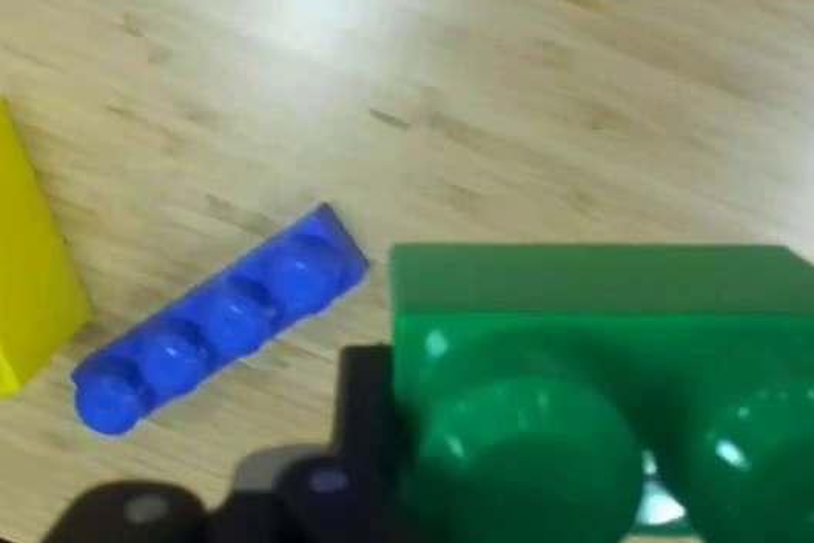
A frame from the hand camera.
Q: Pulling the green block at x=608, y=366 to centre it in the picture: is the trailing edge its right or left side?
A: right
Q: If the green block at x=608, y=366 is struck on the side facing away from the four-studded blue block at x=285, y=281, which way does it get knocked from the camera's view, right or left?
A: left
